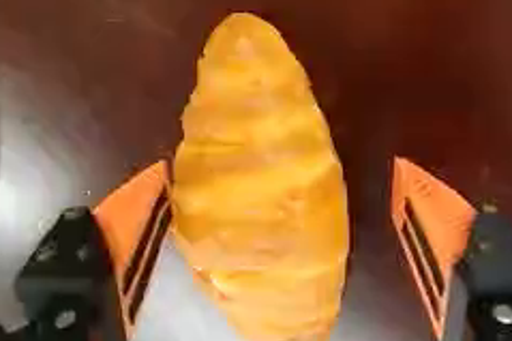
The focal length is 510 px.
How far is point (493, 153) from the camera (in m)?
0.184
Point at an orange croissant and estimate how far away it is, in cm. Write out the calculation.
Position in the image: (258, 194)
Edge pixels: (172, 189), (343, 189)
Apparent size = 343 - 172 = 171 px
Real size ~ 5.9 cm
Distance = focal length * real size / apparent size = 510 * 5.9 / 171 = 17.6 cm
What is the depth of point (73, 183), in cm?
23.4
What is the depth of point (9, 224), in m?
0.251
